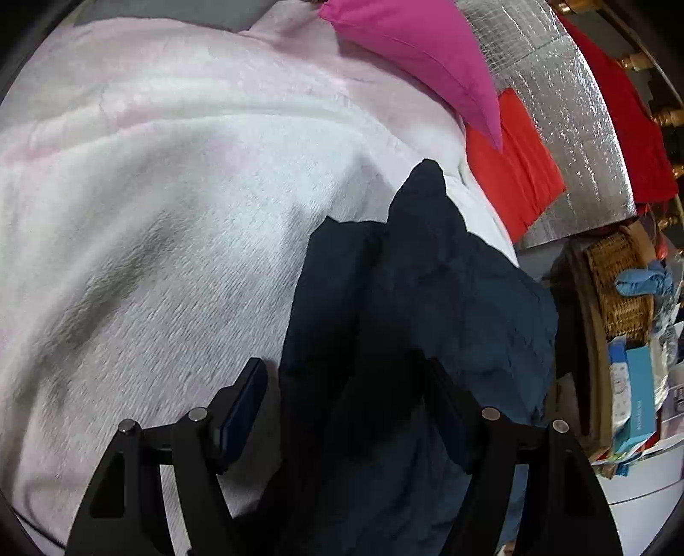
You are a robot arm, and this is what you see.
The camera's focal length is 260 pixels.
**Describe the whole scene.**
A dark navy piece of fabric lies bunched up on a pale, pink-tinged blanket, with black gripper fingers reaching in from the bottom edge. Behind it are a bright pink cushion, an orange-red item and a silver foil-like sheet. On the right, a wicker basket and assorted boxes sit among other clutter.

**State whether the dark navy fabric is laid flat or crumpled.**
Crumpled

**What distance is the pale pink blanket near [163, 180] from the camera at? Write numbers in words.**
ten centimetres

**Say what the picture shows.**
A wide-angle view from a gripper shows a crumpled dark navy cloth on a pale blanket, with colourful cushions, a silvery sheet and household clutter beyond.

**Give me the range from the camera to the red cloth near [517, 163]. Write numbers in words.**
fifty-eight centimetres

**How far does the spot at pixel [283, 268] lie from the point of view of this shot? Write numbers in words.**
fourteen centimetres

